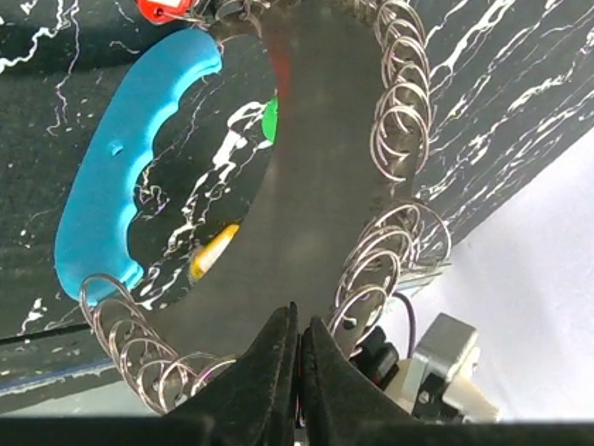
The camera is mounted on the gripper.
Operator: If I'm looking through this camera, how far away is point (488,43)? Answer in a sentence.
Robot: Looking through the camera, point (488,43) is about 367 millimeters away.
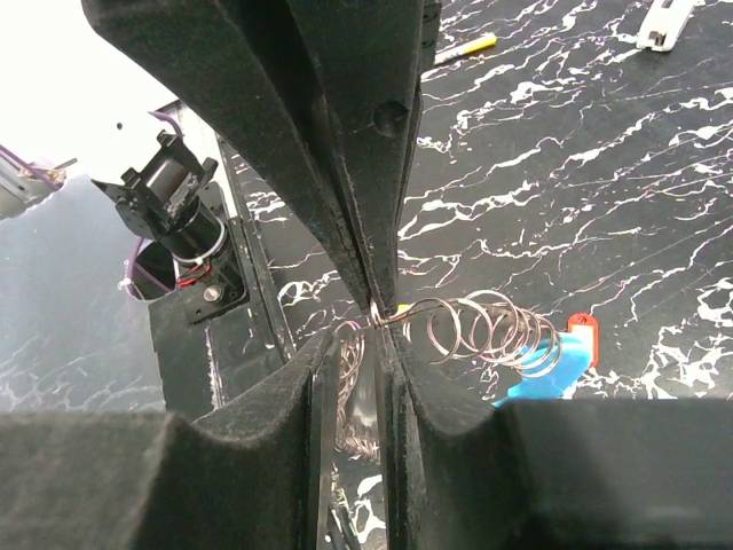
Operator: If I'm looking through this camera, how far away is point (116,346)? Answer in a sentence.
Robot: Looking through the camera, point (116,346) is about 477 millimeters away.
